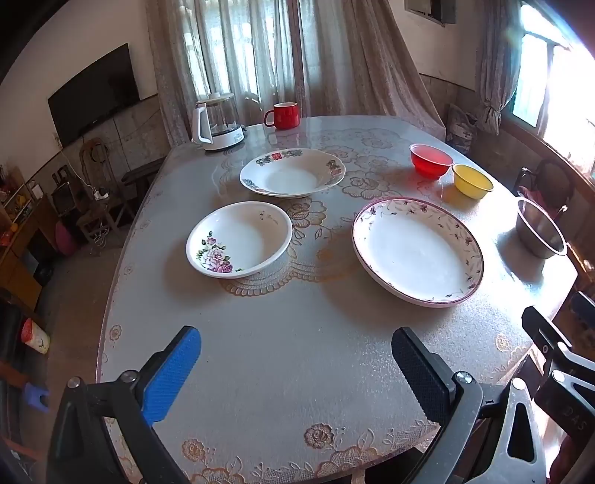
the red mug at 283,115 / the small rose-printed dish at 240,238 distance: 0.549m
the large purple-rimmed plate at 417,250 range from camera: 0.288m
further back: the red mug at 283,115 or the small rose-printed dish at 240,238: the red mug
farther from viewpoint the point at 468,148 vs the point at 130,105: the point at 468,148
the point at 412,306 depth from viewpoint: 0.238m
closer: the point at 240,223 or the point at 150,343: the point at 150,343
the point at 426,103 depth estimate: 1.480m
